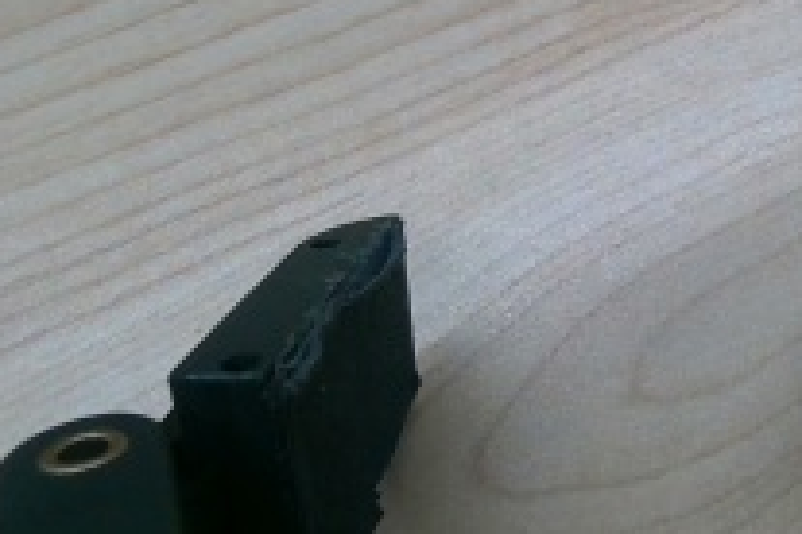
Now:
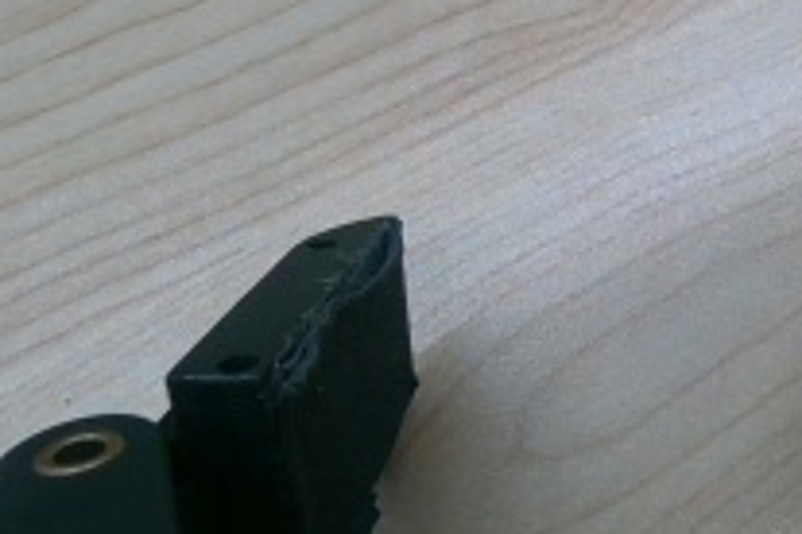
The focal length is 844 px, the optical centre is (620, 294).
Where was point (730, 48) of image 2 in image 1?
out of view
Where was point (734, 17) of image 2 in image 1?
out of view
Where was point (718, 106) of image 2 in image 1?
out of view
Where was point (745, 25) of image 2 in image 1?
out of view
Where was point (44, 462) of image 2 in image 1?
on the gripper
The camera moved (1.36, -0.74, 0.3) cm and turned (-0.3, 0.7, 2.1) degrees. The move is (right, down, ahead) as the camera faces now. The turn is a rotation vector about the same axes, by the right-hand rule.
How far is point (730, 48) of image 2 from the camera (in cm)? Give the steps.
Same point in image 1: out of view, so can't triangulate
Depth by eye ≈ 12.9 cm
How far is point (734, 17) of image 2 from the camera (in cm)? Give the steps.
Same point in image 1: out of view, so can't triangulate
Depth by eye ≈ 13.2 cm
